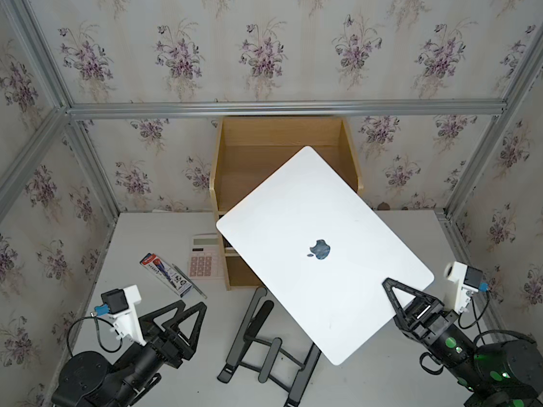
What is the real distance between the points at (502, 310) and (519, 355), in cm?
68.9
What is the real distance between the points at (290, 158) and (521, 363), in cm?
44.0
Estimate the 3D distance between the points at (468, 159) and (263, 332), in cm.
83.9
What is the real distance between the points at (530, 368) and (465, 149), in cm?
82.5
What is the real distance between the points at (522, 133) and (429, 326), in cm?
76.5
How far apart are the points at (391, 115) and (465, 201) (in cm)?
43.3
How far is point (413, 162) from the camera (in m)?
1.151
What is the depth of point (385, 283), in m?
0.554
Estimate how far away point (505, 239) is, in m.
1.031
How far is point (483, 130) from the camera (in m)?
1.038
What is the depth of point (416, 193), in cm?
124.3
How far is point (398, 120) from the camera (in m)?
1.038
